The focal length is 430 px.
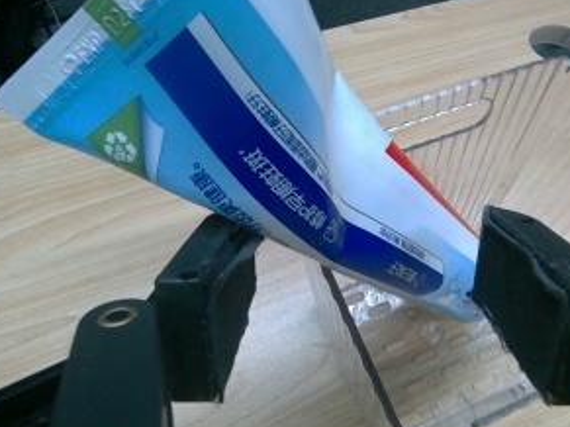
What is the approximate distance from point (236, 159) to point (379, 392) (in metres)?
0.062

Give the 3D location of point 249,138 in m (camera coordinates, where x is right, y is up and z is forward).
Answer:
(-0.007, 0.015, 0.083)

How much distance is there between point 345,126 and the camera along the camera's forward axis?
100 millimetres

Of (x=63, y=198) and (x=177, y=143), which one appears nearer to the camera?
(x=177, y=143)

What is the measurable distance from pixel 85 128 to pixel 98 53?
0.55 inches

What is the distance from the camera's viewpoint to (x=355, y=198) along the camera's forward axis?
0.104 meters

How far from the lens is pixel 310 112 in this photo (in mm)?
86

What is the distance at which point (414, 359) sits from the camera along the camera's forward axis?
200 millimetres

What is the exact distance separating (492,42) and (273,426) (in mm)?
313

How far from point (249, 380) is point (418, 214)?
5.55 inches

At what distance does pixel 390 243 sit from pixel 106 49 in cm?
7.5

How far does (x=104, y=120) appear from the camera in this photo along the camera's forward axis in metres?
0.081

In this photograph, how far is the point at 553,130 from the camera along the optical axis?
0.151 meters

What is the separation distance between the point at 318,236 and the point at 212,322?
3.6 cm

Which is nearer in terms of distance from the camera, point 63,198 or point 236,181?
point 236,181

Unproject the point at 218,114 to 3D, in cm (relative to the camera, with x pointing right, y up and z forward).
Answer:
(-1.2, 1.8, 7.9)

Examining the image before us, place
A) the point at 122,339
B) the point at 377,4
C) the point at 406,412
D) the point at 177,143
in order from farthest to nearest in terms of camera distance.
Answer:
the point at 377,4 → the point at 406,412 → the point at 177,143 → the point at 122,339

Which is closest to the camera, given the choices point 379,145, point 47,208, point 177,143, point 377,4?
point 177,143

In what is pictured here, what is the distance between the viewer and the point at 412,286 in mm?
108

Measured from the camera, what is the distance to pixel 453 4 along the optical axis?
0.348 m

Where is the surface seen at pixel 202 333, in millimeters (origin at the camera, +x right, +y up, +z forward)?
(-13, -20, 72)

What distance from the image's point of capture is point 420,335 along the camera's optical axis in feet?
0.674

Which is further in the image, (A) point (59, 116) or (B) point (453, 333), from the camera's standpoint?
(B) point (453, 333)
